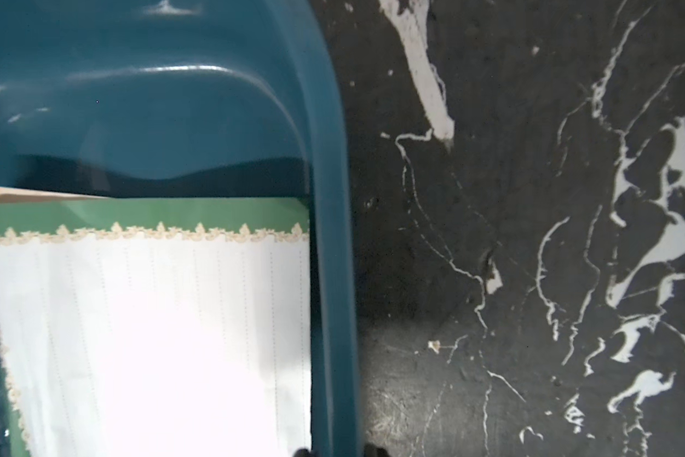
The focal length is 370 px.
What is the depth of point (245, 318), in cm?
12.0
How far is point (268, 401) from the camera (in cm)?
12.4
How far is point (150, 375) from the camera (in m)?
0.126
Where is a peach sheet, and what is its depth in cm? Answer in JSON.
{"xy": [3, 199], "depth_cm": 11.8}
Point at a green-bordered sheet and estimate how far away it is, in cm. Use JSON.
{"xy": [151, 350], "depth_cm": 12.4}
